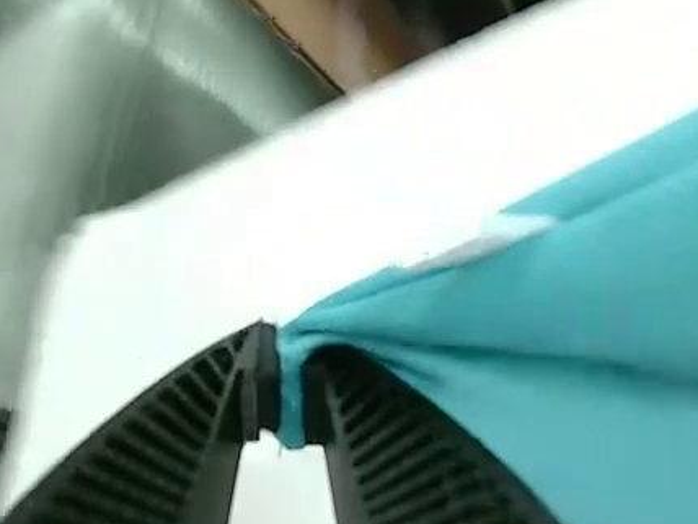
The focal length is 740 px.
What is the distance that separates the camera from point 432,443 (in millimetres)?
98

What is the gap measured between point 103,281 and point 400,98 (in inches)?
9.33

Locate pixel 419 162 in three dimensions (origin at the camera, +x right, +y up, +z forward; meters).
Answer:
(0.041, 0.058, 0.431)

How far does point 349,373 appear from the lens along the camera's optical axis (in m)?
0.116

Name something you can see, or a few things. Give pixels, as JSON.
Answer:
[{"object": "teal shirt", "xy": [618, 328]}]

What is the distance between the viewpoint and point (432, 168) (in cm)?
42.4

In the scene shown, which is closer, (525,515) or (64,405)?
(525,515)

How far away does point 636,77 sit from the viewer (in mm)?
393

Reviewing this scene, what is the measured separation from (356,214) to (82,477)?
13.81 inches

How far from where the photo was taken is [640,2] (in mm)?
410

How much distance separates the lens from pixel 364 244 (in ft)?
1.393

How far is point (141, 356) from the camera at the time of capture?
46.0cm

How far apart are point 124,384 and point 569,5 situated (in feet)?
1.144

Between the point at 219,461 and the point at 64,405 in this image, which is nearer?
the point at 219,461

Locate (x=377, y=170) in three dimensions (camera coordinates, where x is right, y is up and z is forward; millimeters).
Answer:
(17, 54, 441)

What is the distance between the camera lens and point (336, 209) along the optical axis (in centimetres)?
44.1

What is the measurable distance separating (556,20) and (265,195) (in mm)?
203

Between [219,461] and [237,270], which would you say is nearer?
[219,461]
